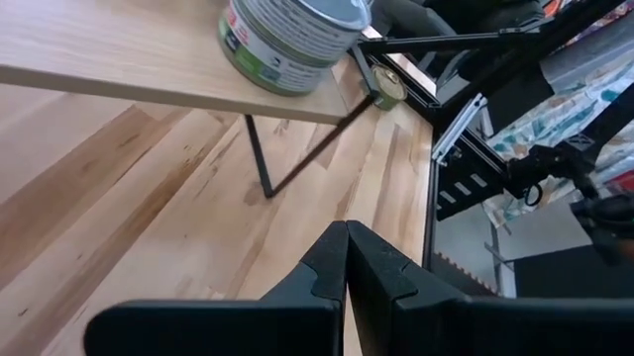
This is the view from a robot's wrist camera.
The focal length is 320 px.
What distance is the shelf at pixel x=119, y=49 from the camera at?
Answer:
Estimated at 0.168 meters.
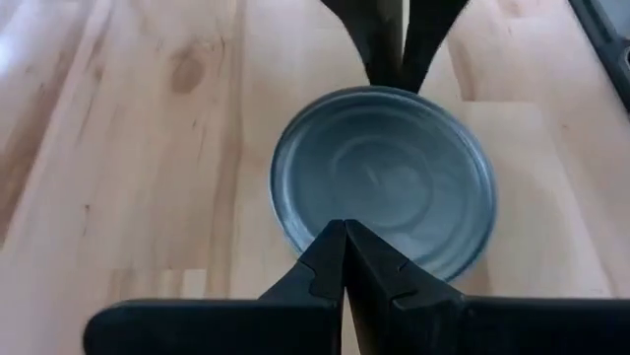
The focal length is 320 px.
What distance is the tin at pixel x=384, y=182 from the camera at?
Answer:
Estimated at 0.131 meters.
